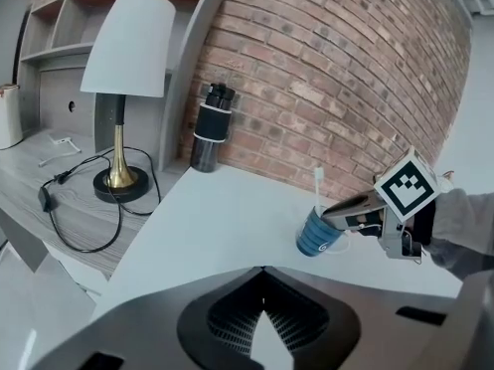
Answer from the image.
- Let's figure out how wide the blue cup is. Reply in plain English.
- The blue cup measures 2.4 in across.
